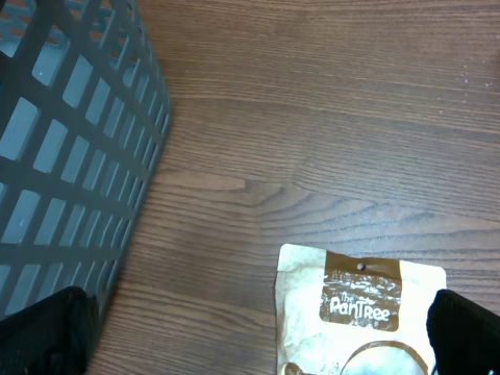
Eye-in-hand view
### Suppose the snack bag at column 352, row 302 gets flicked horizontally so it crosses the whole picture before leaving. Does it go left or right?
Left

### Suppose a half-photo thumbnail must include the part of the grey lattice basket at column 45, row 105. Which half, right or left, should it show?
Left

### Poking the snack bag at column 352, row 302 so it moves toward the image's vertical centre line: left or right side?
Right

